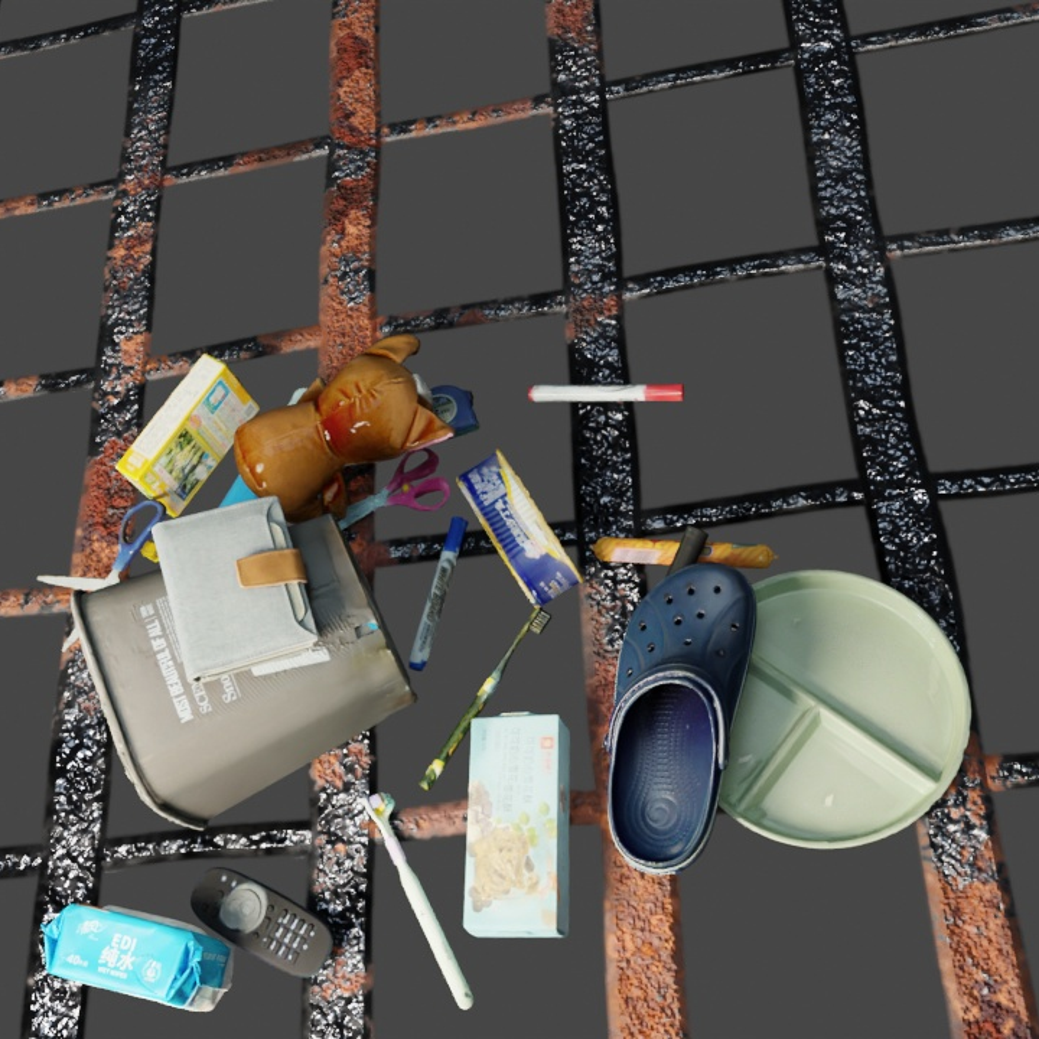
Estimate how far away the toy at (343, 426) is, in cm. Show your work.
Edges: (234, 459), (420, 345)
Actual size ≈ 20.0 cm
Size in pixels = √((420 - 234)² + (459 - 345)²) = 218 px
Focal length ≈ 1320 px
Distance from the camera = focal length × actual size / size in pixels = 1320 × 20.0 / 218 = 121.1 cm
